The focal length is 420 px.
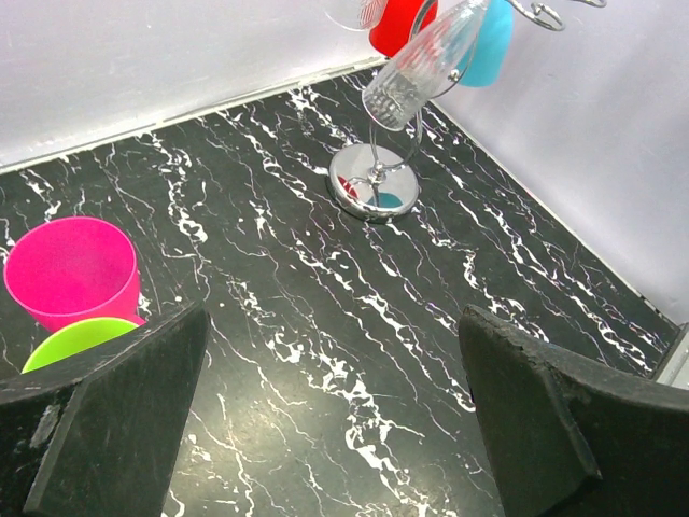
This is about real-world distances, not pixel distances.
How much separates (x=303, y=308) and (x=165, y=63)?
0.388 m

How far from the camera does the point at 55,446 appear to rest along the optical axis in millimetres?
70

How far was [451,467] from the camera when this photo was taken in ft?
1.500

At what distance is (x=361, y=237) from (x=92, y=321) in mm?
377

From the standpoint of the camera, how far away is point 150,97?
23.43 inches

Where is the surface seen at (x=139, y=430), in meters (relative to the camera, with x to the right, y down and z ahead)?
(-0.047, 0.040, 0.099)

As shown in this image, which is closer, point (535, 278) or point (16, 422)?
point (16, 422)

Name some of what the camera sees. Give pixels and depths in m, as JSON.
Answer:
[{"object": "green cup", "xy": [75, 339], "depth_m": 0.283}, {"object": "pink cup", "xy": [70, 270], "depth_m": 0.349}]

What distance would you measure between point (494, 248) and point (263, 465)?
1.492 ft

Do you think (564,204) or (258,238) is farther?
(564,204)

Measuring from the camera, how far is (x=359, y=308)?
20.97 inches

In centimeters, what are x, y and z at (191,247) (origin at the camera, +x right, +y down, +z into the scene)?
(-17.9, -1.7, 51.7)

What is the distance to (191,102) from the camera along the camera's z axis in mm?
640

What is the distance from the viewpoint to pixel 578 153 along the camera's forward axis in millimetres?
697

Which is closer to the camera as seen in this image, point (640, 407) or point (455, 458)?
point (640, 407)

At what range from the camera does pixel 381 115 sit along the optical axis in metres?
0.401

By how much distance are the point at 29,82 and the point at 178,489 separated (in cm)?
47.5

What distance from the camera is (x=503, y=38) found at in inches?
19.97
